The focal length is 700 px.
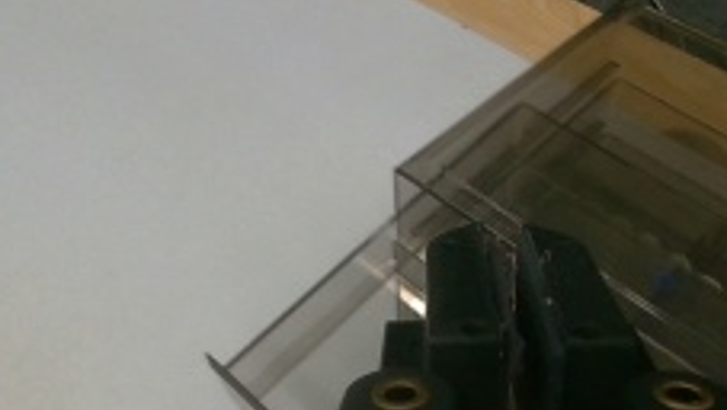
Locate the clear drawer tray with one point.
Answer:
(305, 347)

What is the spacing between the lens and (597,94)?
283mm

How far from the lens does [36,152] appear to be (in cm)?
37.6

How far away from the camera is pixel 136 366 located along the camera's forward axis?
0.293 meters

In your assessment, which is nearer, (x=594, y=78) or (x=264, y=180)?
(x=594, y=78)

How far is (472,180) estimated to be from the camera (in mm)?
230

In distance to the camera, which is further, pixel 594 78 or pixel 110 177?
pixel 110 177

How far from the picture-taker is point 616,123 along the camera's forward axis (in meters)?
0.293

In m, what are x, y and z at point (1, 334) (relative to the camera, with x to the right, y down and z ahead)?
(-0.152, 0.056, 0.307)

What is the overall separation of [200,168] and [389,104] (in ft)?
0.349

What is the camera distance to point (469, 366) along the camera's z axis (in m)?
0.076

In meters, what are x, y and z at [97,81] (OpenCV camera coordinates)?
(-0.148, -0.068, 0.411)

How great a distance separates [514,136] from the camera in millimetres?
239

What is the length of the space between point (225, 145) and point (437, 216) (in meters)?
0.186

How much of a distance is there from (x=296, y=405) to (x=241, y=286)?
0.210 ft

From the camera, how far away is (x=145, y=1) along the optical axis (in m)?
0.459

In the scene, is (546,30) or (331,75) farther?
(546,30)

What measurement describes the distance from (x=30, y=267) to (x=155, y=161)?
78 mm
